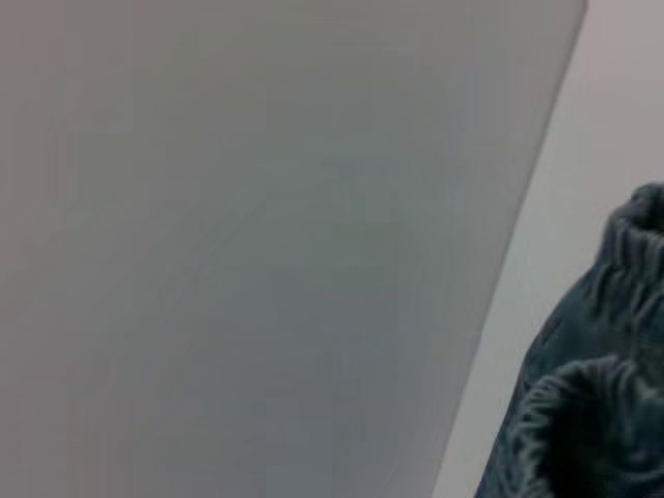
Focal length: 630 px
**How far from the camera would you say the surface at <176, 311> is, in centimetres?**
38.5 cm.

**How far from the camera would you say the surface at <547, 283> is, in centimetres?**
34.5 cm.

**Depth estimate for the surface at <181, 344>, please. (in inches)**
15.5 in.

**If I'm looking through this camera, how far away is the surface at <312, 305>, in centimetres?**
39.8 cm.

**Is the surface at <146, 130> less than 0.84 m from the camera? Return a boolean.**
True

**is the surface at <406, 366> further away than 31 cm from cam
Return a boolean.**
True

